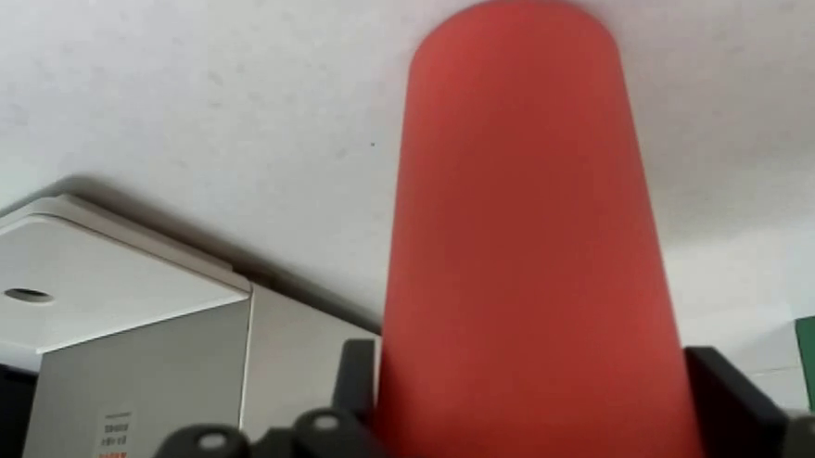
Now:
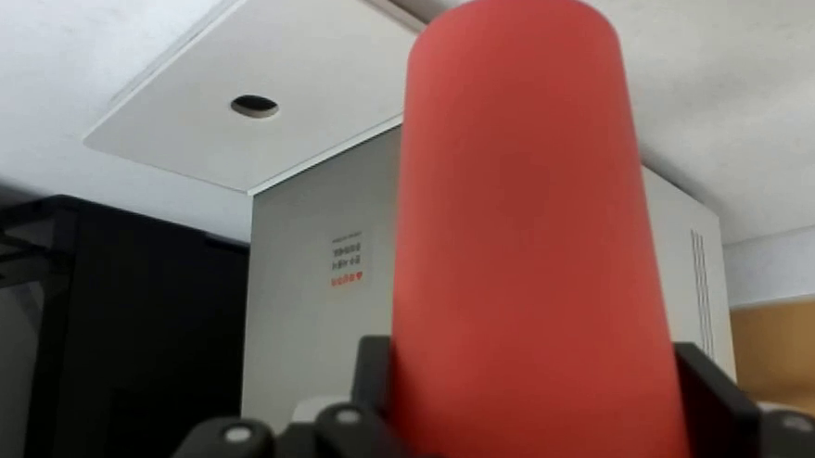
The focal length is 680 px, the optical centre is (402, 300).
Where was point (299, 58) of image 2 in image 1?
[65, 270]
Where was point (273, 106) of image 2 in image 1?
[48, 296]
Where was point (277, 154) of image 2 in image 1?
[60, 327]
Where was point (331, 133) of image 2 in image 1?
[110, 318]
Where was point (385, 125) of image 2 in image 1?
[163, 316]
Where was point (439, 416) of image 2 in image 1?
moved
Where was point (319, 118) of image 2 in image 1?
[96, 307]
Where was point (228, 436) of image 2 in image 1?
on the gripper
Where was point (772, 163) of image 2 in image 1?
hidden
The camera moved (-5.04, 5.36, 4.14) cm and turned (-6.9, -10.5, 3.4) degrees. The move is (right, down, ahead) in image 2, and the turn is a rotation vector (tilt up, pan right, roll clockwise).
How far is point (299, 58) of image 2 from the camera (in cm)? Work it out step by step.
Match in image 1: (65, 270)
Lens distortion: small
With the camera's turn undone = (65, 270) rotated by (6.9, 10.5, -3.4) degrees = (203, 207)
Parallax in y = 207 - 58 = 149 px
Pixels from centre = 207 - 300 = -93 px
Depth = (focal length * move down - pixels from centre * move ahead) / parallax = (680 * 5.36 - (-93) * 4.14) / 149 = (3644.8 - (-385.02)) / 149 = 4029.82 / 149 = 27.0 cm
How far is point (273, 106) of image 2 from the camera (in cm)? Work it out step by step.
Match in image 1: (48, 296)
Lens distortion: small
With the camera's turn undone = (48, 296) rotated by (6.9, 10.5, -3.4) degrees = (191, 233)
Parallax in y = 233 - 106 = 127 px
Pixels from centre = 233 - 300 = -67 px
Depth = (focal length * move down - pixels from centre * move ahead) / parallax = (680 * 5.36 - (-67) * 4.14) / 127 = (3644.8 - (-277.38)) / 127 = 3922.18 / 127 = 30.9 cm
